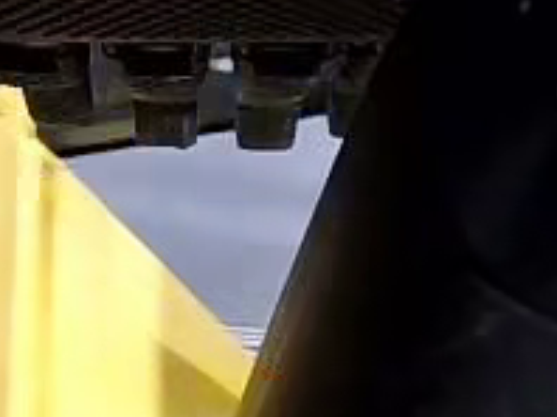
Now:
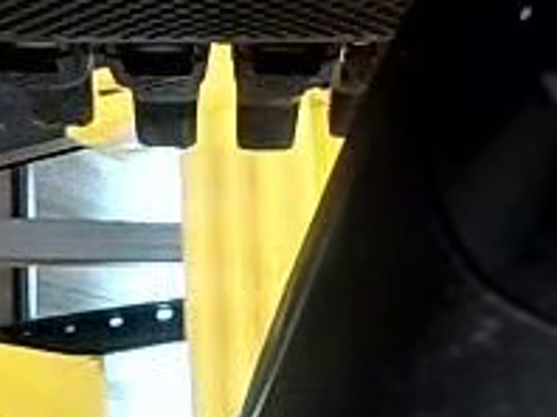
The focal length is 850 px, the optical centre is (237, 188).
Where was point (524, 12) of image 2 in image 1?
on the gripper
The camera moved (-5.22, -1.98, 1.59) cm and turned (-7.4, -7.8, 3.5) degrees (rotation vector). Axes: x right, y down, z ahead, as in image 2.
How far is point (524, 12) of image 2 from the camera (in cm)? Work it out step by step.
Match in image 1: it moves with the camera, so can't triangulate
Estimated depth ≈ 6.3 cm
